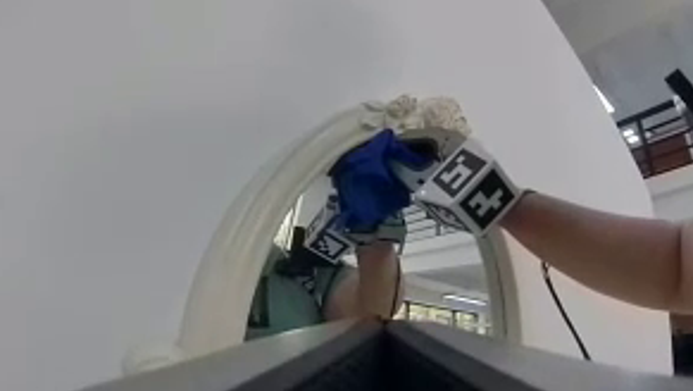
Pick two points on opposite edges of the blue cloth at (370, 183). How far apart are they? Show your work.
Physical size ≈ 12.8 cm
Opposite edges: (338, 206), (417, 151)
Size in pixels = √((417 - 338)² + (206 - 151)²) = 96 px
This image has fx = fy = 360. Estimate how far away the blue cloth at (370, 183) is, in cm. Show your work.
Depth = focal length · physical size / size in pixels = 360 · 12.8 / 96 = 48.0 cm
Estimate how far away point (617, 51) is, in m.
4.863
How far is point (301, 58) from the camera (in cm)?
48.1
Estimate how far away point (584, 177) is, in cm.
103.0
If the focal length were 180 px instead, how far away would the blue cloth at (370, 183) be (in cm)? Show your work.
Depth = focal length · physical size / size in pixels = 180 · 12.8 / 96 = 24.0 cm
